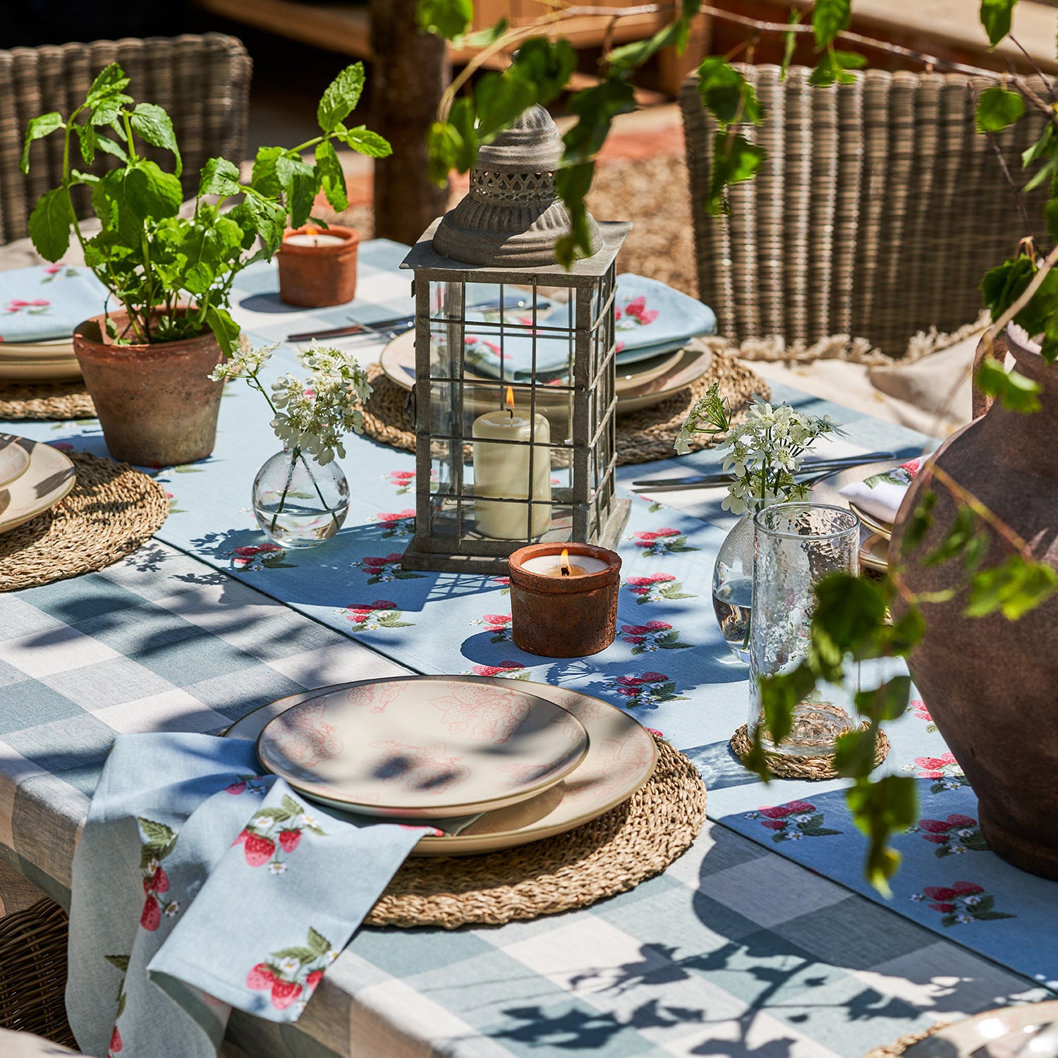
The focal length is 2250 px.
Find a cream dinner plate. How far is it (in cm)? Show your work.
Position in the image: (539, 812)
Edge pixels: (224, 733), (647, 778)
Span in pixels = sqrt((647 - 224)^2 + (778 - 733)^2) = 425 px
Real span: about 26.4 cm
Depth = focal length * real span / span in pixels = 2250 * 26.4 / 425 = 139.8 cm
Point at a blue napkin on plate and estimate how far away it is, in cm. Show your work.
Position in the image: (633, 331)
Edge pixels: (463, 353), (711, 310)
Span in pixels = sqrt((711 - 463)^2 + (353 - 310)^2) = 252 px
Real span: about 22.9 cm
Depth = focal length * real span / span in pixels = 2250 * 22.9 / 252 = 204.5 cm
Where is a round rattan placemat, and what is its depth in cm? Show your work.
Position in the image: (630, 429)
Edge pixels: (364, 419), (770, 393)
Span in pixels = sqrt((770 - 364)^2 + (419 - 393)^2) = 407 px
Real span: about 36.2 cm
Depth = focal length * real span / span in pixels = 2250 * 36.2 / 407 = 200.1 cm
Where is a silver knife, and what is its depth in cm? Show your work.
Position in the image: (731, 477)
Edge pixels: (634, 486), (894, 456)
Span in pixels = sqrt((894 - 634)^2 + (486 - 456)^2) = 262 px
Real span: about 21.7 cm
Depth = focal length * real span / span in pixels = 2250 * 21.7 / 262 = 186.4 cm
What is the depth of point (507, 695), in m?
1.472
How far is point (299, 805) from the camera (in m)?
1.356
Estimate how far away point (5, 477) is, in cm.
176.0
